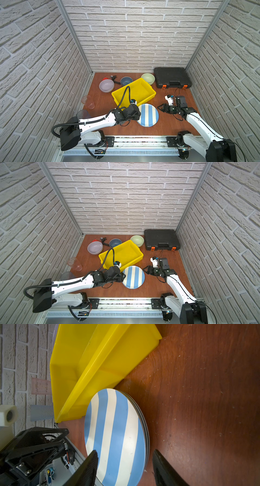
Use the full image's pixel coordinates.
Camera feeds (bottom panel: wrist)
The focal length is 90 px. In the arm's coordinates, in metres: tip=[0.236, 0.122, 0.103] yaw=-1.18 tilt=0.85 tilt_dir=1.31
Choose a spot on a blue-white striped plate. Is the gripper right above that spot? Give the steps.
Blue-white striped plate: pixel (115, 436)
Going straight down, the gripper lands at: (159, 431)
Gap right in the picture ≈ -0.079 m
Gap up in the picture ≈ -0.015 m
Picture right, in the arm's axes = (cos(yaw), sin(yaw)) = (cos(-1.18), sin(-1.18)) = (0.381, -0.925)
Picture up, in the arm's axes = (-sin(yaw), cos(yaw)) = (0.925, 0.381)
Move = gap right · picture right + gap up · picture up = -0.079 · (0.381, -0.925) + (-0.015) · (0.925, 0.381) = (-0.044, 0.067) m
Goal = tip + move = (0.236, 0.122) + (-0.044, 0.067) = (0.192, 0.189) m
Length of the move = √((-0.044)² + 0.067²) = 0.080 m
Lined up (within 0.02 m)? 0.080 ≥ 0.02, so no
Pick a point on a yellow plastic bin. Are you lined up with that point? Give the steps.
Yellow plastic bin: pixel (98, 365)
Going straight down, the gripper lands at: (159, 431)
Gap right in the picture ≈ -0.065 m
Gap up in the picture ≈ 0.107 m
Picture right, in the arm's axes = (cos(yaw), sin(yaw)) = (cos(-1.18), sin(-1.18)) = (0.381, -0.925)
Picture up, in the arm's axes = (-sin(yaw), cos(yaw)) = (0.925, 0.381)
Move = gap right · picture right + gap up · picture up = -0.065 · (0.381, -0.925) + 0.107 · (0.925, 0.381) = (0.074, 0.101) m
Goal = tip + move = (0.236, 0.122) + (0.074, 0.101) = (0.310, 0.223) m
Length of the move = √(0.074² + 0.101²) = 0.125 m
Lined up (within 0.02 m)? 0.125 ≥ 0.02, so no
